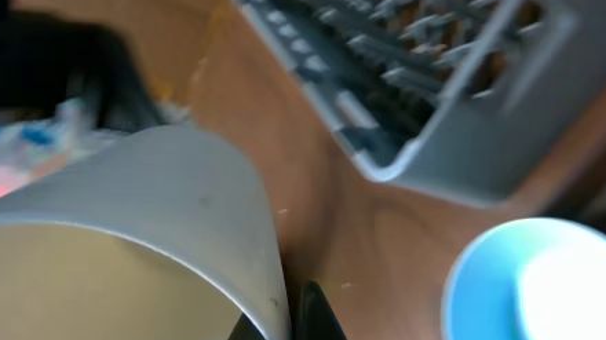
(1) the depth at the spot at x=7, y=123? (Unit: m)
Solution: 0.212 m
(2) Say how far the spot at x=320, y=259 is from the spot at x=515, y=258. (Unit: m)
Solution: 0.233 m
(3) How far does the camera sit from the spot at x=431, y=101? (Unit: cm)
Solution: 36.0 cm
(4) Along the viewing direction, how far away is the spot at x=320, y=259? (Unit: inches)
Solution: 18.9 in
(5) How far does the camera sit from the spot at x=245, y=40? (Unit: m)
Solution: 0.729 m
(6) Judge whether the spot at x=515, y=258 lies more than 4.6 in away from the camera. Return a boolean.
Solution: true
